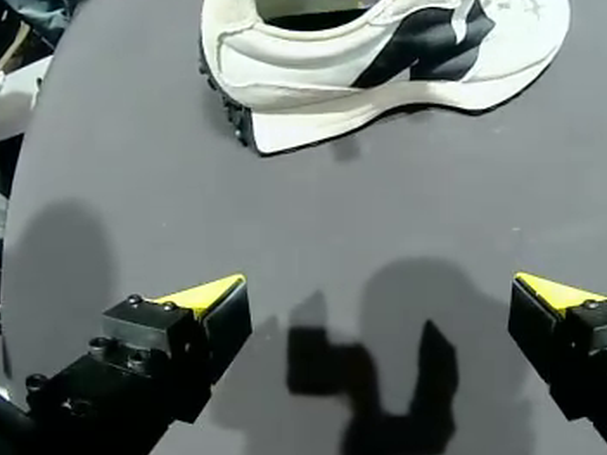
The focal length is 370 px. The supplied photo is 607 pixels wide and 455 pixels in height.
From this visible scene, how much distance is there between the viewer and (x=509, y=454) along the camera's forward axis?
6.53 inches

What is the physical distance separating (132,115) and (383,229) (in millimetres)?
221

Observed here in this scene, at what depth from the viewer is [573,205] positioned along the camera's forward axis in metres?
0.202

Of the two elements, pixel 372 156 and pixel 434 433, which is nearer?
pixel 434 433

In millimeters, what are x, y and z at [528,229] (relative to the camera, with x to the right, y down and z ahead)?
(142, 6, 205)

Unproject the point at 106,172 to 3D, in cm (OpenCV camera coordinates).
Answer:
(-16.0, -3.5, 26.2)

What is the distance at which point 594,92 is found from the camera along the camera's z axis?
0.224 metres

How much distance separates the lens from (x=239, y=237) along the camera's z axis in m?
0.232

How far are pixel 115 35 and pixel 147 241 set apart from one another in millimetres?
237

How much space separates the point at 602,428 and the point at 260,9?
0.845ft

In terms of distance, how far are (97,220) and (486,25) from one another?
30.8cm

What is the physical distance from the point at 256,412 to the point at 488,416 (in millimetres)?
133

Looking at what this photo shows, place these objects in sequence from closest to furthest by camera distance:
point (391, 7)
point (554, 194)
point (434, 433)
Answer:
point (391, 7) < point (434, 433) < point (554, 194)

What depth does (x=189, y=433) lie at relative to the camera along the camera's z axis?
198 millimetres

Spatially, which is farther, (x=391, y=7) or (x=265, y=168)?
(x=265, y=168)

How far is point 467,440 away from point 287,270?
0.149m

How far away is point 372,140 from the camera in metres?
0.239

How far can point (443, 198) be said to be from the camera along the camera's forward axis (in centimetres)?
22.0

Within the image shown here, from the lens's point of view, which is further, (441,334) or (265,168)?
(265,168)

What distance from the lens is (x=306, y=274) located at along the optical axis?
0.718ft

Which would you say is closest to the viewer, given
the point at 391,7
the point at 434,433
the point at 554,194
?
the point at 391,7

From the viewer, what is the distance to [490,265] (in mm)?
203

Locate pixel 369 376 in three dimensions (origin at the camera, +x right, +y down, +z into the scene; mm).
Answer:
(33, 86, 196)
